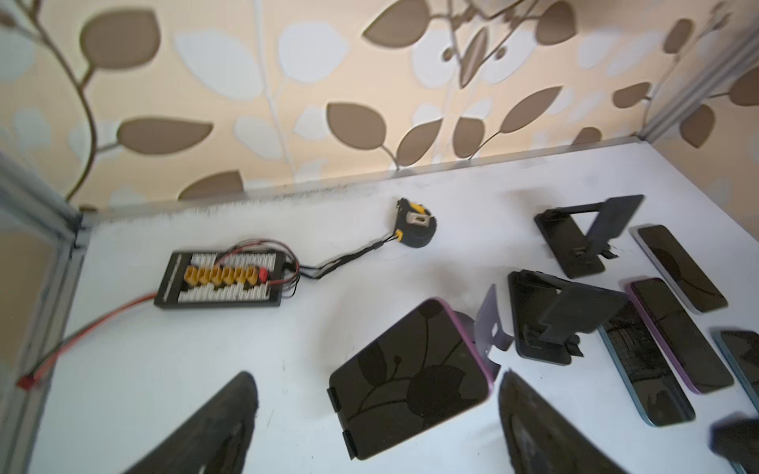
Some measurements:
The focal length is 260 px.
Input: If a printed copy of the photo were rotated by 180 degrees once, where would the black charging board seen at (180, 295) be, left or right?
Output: right
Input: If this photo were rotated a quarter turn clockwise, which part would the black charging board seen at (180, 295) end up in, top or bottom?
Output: top
